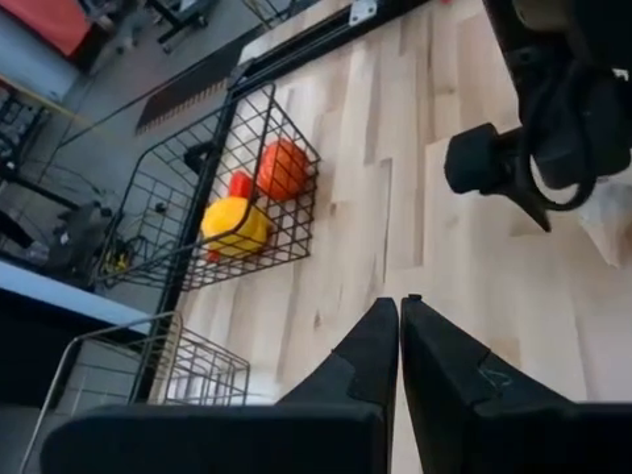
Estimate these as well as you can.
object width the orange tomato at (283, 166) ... 6.4 cm
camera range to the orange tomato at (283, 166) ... 55.2 cm
